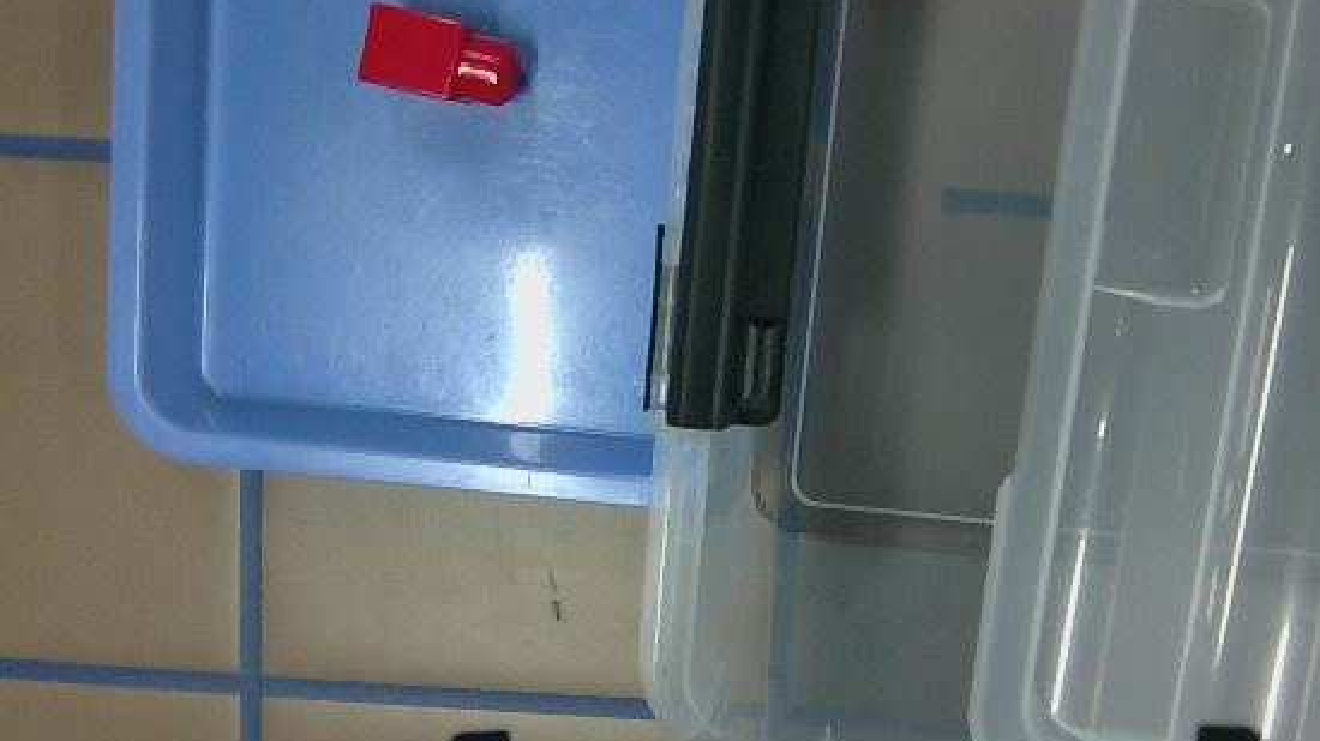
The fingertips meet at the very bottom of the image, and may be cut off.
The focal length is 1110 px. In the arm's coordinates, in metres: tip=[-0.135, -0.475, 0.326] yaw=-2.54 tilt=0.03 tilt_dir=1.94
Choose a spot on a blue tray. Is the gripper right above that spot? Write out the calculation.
Blue tray: pixel (375, 281)
Where the gripper would land: (807, 375)
Error right in the picture ~ -0.185 m
Error up in the picture ~ 0.041 m
Picture right, in the arm's axes = (cos(yaw), sin(yaw)) = (cos(-2.54), sin(-2.54)) = (-0.824, -0.566)
Picture up, in the arm's axes = (-sin(yaw), cos(yaw)) = (0.566, -0.824)
Move = error right * picture right + error up * picture up = -0.185 * (-0.824, -0.566) + 0.041 * (0.566, -0.824) = (0.176, 0.071) m
Goal = tip + move = (-0.135, -0.475) + (0.176, 0.071) = (0.041, -0.404) m
Length of the move = sqrt(0.176**2 + 0.071**2) = 0.190 m
Lined up (within 0.02 m)? 0.190 >= 0.02, so no
